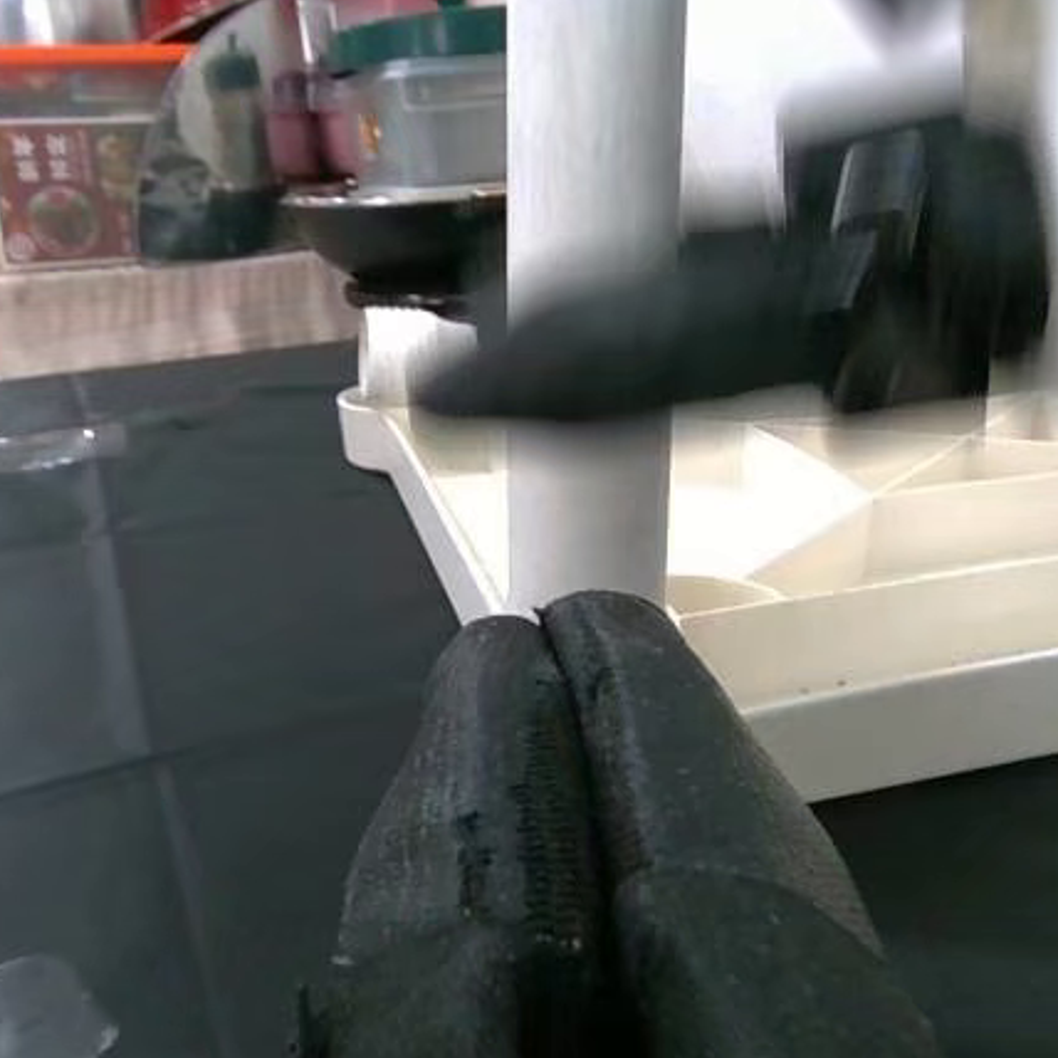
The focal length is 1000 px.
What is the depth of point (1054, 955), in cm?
22.5
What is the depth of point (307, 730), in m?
0.319
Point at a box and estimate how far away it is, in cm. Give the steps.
Pixel: (40, 127)
Opposite edges: (47, 49), (52, 269)
Span in pixels = sqrt((52 - 47)^2 + (269 - 49)^2) = 220 px
Physical span: about 24.1 cm
Distance = focal length * physical span / span in pixels = 1000 * 24.1 / 220 = 109.5 cm
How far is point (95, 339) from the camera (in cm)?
120.4
